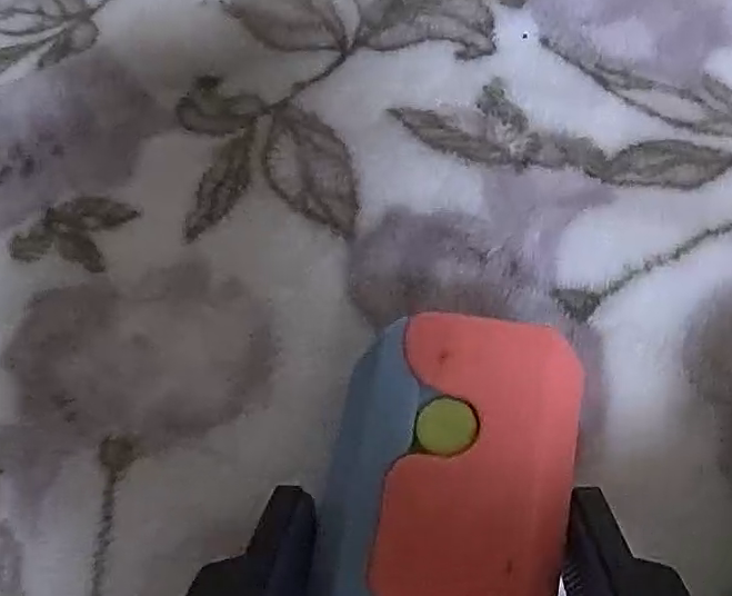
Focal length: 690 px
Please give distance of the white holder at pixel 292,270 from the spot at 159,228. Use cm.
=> No white holder in view, so I can't say.
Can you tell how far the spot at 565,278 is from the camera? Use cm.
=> 13.7 centimetres.
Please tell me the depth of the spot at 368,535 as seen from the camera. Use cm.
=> Its depth is about 10.5 centimetres.
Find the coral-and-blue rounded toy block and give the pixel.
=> 462,519
